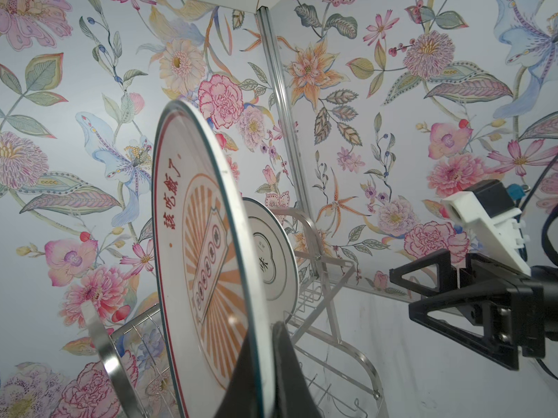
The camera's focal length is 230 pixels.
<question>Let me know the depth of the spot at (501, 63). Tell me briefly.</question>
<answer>Roughly 50.8 centimetres.</answer>
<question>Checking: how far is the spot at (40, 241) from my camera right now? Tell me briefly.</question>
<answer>Roughly 41.9 centimetres.</answer>
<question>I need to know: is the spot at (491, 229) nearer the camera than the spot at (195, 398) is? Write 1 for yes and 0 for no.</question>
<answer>0</answer>
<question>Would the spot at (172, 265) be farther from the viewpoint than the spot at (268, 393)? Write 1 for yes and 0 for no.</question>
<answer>1</answer>
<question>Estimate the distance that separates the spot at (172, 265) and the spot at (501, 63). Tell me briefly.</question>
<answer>It comes to 71.4 centimetres.</answer>
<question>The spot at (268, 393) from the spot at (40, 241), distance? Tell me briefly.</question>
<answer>Roughly 57.0 centimetres.</answer>
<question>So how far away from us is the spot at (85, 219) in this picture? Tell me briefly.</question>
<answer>46.9 centimetres or so.</answer>
